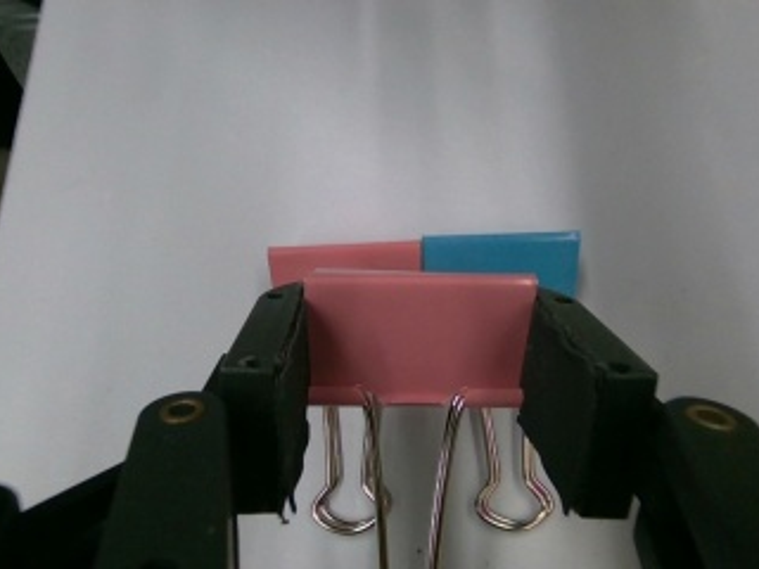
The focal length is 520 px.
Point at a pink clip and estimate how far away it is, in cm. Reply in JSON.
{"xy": [416, 333], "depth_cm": 8.2}
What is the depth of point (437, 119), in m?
0.171
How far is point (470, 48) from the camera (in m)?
0.180
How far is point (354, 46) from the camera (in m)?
0.183
